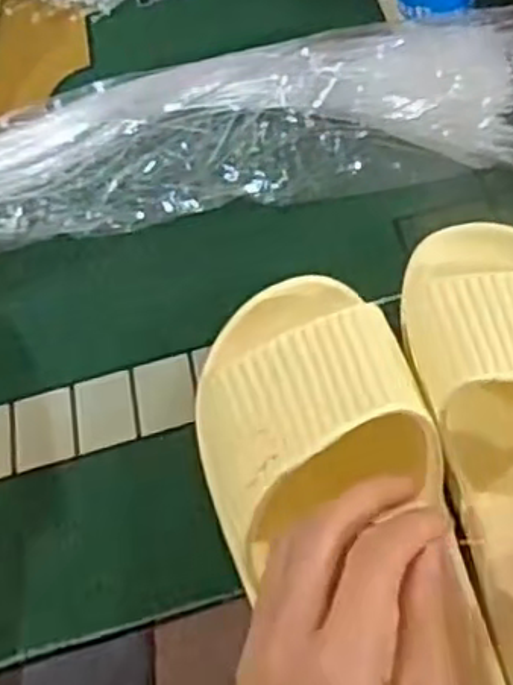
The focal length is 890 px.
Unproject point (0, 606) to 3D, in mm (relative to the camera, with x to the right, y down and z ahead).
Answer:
(-112, 114, 452)

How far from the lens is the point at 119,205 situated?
0.530 meters

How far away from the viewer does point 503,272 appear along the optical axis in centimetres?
45.0

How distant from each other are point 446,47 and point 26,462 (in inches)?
12.64

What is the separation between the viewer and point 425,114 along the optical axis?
0.498 metres

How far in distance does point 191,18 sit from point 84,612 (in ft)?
1.305

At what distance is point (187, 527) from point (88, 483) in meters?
0.052

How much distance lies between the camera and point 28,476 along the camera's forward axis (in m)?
0.478

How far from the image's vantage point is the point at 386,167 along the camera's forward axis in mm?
514

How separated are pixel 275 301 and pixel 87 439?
0.116m

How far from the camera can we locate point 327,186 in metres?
0.517

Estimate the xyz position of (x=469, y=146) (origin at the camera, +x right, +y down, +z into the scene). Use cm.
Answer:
(12.2, -11.2, 49.5)

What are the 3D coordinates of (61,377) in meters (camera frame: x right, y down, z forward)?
(-0.099, 0.015, 0.493)

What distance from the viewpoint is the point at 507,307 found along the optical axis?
1.399ft

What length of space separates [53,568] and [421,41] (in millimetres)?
338

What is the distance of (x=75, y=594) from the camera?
44.7cm

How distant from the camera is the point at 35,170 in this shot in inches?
20.94

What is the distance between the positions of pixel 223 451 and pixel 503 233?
0.184m
